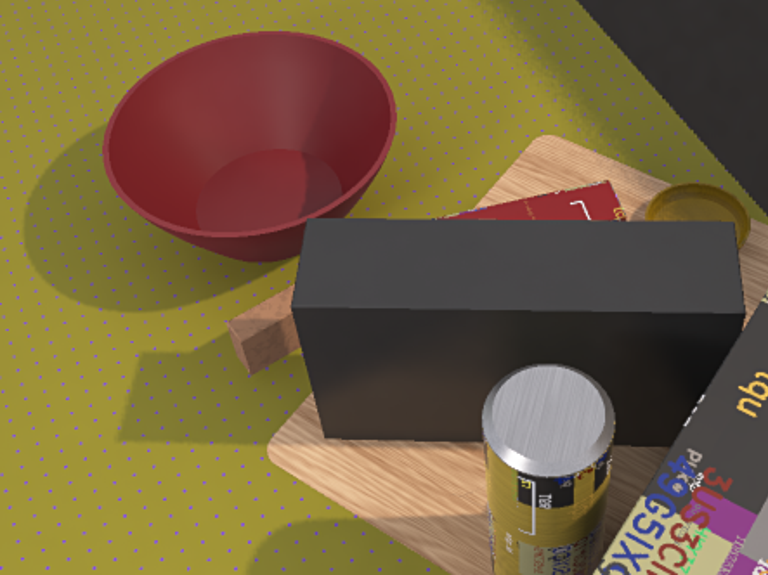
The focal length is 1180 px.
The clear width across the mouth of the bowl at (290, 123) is 6.4 in.
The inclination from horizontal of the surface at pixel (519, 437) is 0°.
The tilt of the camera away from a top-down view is 39°.
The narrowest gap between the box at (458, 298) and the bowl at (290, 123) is 1.6 in.
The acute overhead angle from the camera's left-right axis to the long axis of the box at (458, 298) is 5°.
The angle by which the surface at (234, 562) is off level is 0°.
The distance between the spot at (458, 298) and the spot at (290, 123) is 10.5 in.
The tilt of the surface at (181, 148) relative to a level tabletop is 58°.
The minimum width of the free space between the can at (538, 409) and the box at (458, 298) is 1.5 in.
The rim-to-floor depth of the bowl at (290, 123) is 2.5 in.
